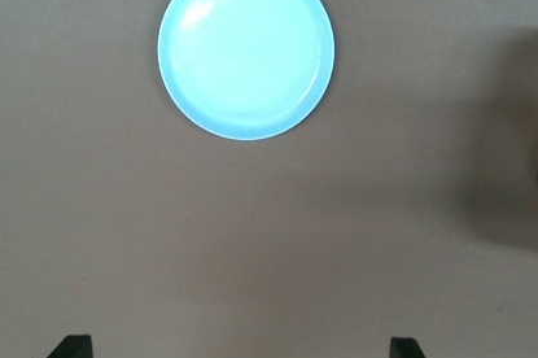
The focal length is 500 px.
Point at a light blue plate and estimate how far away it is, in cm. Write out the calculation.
Location: (246, 39)
Edge pixels: (158, 49), (333, 49)
Span in pixels = 333 - 158 = 175 px
Physical span ≈ 18.5 cm
Distance from the camera = focal length × physical span / span in pixels = 500 × 18.5 / 175 = 52.9 cm
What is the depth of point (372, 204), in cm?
59.8
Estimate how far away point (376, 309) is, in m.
0.634
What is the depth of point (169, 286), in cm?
61.6
